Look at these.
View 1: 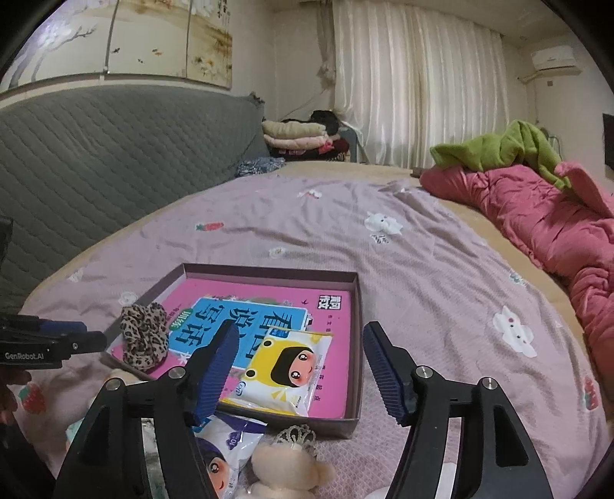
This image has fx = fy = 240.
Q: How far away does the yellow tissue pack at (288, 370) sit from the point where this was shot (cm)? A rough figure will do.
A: Estimated at 20 cm.
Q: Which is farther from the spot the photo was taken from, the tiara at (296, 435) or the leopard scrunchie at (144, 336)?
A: The leopard scrunchie is more distant.
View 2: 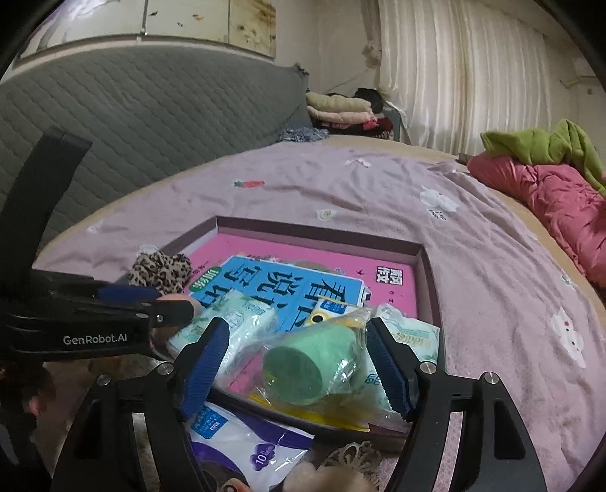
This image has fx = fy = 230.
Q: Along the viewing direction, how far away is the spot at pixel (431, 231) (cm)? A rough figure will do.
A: It's 31 cm away.
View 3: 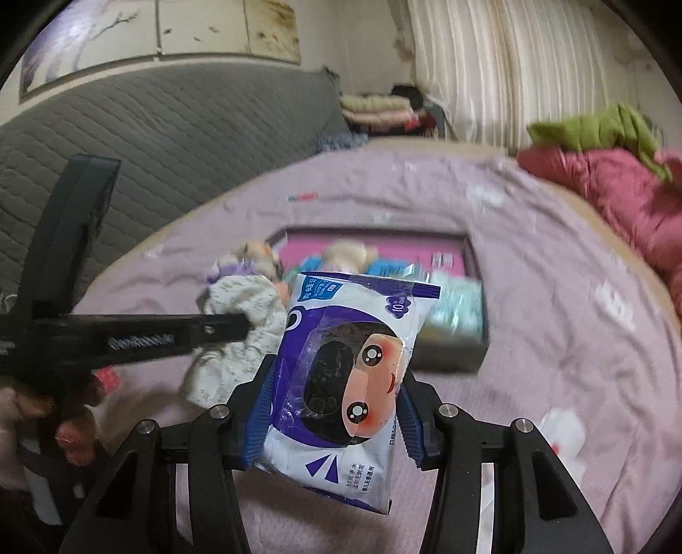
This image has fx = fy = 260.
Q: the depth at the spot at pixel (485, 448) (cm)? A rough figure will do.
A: I'd say 6 cm.
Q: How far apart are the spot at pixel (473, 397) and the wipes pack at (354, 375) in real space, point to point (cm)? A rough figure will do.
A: About 13 cm.
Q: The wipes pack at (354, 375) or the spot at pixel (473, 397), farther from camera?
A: The spot at pixel (473, 397) is more distant.
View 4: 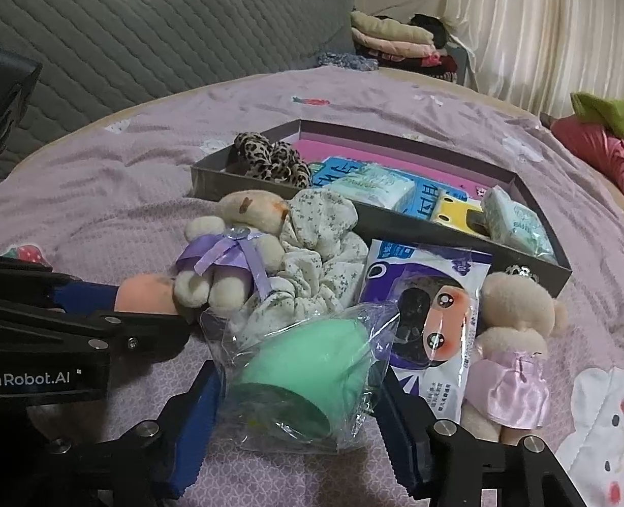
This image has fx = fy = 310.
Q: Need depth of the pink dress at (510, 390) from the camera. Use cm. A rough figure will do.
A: Maybe 11 cm.
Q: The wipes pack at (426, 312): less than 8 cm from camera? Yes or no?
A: no
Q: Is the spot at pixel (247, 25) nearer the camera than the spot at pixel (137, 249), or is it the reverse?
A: I'd say the spot at pixel (137, 249).
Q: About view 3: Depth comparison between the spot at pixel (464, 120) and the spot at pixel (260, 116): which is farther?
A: The more distant is the spot at pixel (464, 120).
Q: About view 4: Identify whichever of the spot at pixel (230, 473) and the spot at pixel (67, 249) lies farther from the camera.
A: The spot at pixel (67, 249), it's more distant.
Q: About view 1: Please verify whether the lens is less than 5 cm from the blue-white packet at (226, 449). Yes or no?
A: no
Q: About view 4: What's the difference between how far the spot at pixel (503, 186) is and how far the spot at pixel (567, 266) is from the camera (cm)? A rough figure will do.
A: Estimated 18 cm.
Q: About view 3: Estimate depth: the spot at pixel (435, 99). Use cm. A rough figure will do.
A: Close to 198 cm.
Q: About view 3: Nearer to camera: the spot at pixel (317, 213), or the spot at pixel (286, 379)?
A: The nearer one is the spot at pixel (286, 379).
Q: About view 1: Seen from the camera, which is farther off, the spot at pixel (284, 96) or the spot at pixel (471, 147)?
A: The spot at pixel (284, 96) is deeper.
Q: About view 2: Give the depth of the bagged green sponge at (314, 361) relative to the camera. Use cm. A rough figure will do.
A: The bagged green sponge at (314, 361) sits about 10 cm away.
